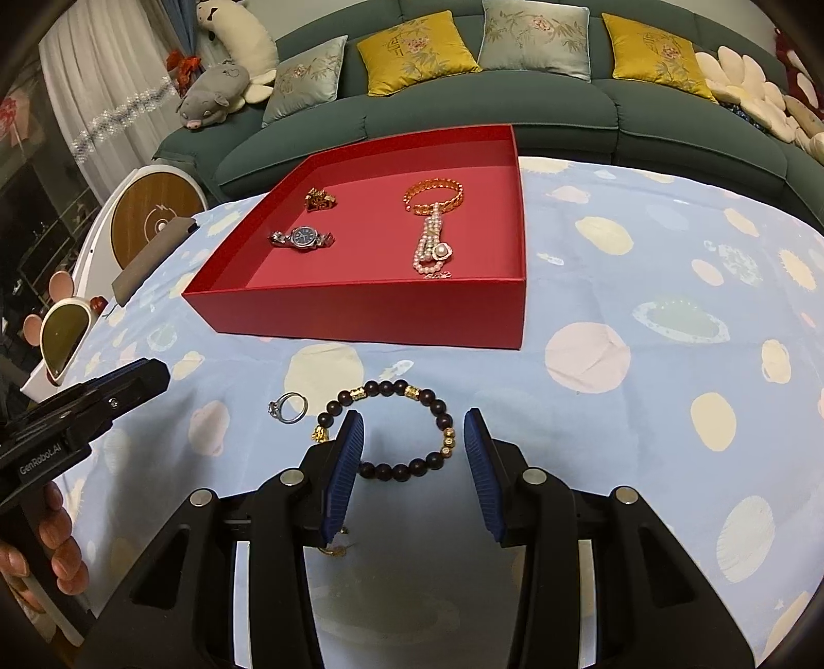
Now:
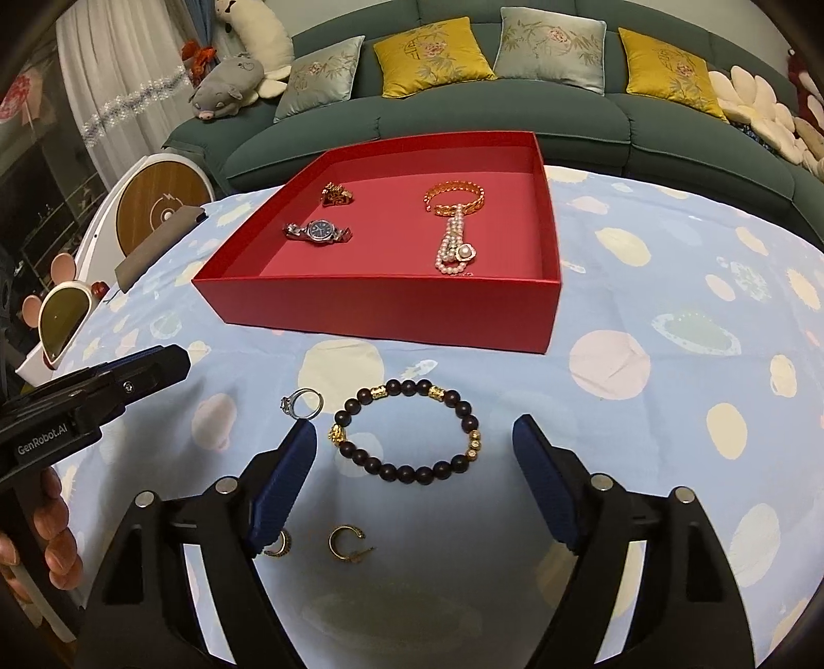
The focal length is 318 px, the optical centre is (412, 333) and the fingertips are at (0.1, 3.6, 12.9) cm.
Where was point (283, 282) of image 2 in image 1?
[268, 292]
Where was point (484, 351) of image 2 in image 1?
[461, 349]
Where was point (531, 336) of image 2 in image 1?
[505, 332]
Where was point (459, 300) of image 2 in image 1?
[435, 300]
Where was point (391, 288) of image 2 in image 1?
[370, 293]
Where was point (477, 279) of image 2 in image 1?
[450, 281]
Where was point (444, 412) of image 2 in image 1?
[420, 411]
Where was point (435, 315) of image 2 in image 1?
[408, 317]
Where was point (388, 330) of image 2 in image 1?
[368, 332]
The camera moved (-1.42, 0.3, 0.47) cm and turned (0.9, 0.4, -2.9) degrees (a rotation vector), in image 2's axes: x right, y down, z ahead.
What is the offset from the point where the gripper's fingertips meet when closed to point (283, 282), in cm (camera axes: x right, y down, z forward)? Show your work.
Match in image 1: (268, 292)
Lens distortion: too large to triangulate
Depth: about 16.5 cm
Right of the camera: about -7.2 cm
Down from the camera: about -2.9 cm
Offset = (right, down, depth) - fingertips = (-7.2, -2.9, 16.5) - (0.1, 3.6, 12.9) = (-7.3, -6.5, 3.6) cm
Would closing now pinch that exact spot? no
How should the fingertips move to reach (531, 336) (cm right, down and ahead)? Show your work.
Match in image 1: (505, 332)
Lens distortion: too large to triangulate
Depth: about 14.7 cm
Right of the camera: about 5.8 cm
Down from the camera: about 0.1 cm
Offset = (right, down, depth) - fingertips = (5.8, 0.1, 14.7) - (0.1, 3.6, 12.9) = (5.7, -3.5, 1.8) cm
Would closing now pinch that exact spot? no
